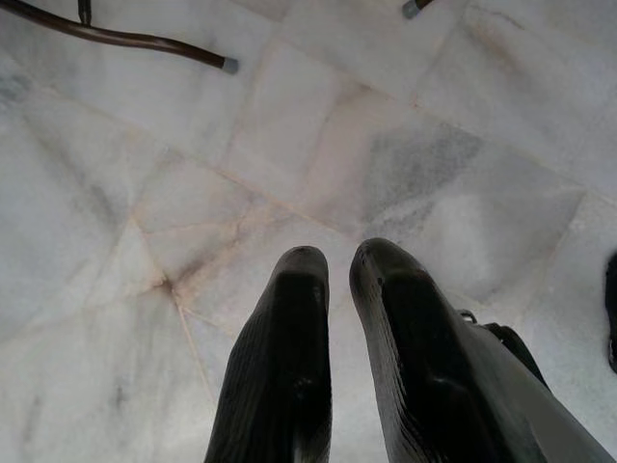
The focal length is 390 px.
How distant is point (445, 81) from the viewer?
0.68 metres

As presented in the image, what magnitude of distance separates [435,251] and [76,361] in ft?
2.21

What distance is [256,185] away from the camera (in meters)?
0.70

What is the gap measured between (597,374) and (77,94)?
1074 mm

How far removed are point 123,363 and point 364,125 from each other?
23.78 inches

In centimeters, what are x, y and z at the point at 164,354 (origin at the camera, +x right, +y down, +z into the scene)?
(-26.5, 21.5, 69.5)

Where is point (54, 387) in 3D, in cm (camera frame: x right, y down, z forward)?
(-47.6, 28.3, 71.6)

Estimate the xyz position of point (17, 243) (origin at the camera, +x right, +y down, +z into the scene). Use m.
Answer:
(-0.572, 0.019, 0.752)

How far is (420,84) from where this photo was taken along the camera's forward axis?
26.75 inches

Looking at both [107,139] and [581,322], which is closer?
[581,322]

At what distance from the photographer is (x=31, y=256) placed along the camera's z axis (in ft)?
2.44

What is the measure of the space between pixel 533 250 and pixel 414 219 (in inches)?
7.82

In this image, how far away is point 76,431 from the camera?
2.317 feet

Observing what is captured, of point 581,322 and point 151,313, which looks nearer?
point 581,322

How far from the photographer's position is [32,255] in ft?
2.44

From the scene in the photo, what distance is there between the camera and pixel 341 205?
677 mm

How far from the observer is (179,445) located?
0.68 m

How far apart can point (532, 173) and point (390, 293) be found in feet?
2.25

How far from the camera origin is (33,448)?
714 mm

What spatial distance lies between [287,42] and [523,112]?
1.417 feet
